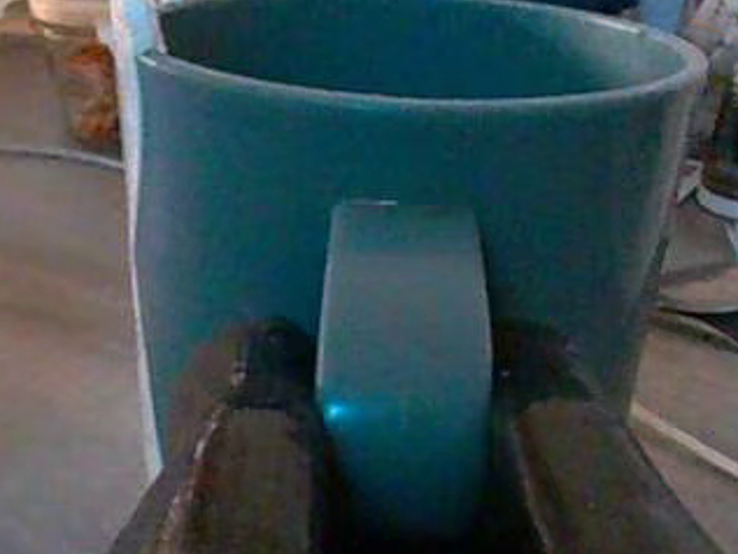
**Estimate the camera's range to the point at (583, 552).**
roughly 6.1 centimetres

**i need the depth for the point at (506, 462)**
roughly 7.0 centimetres

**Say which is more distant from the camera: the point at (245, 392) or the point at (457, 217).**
the point at (457, 217)

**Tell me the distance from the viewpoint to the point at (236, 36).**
roughly 15.8 centimetres

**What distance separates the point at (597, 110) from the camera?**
roughly 10.0 centimetres

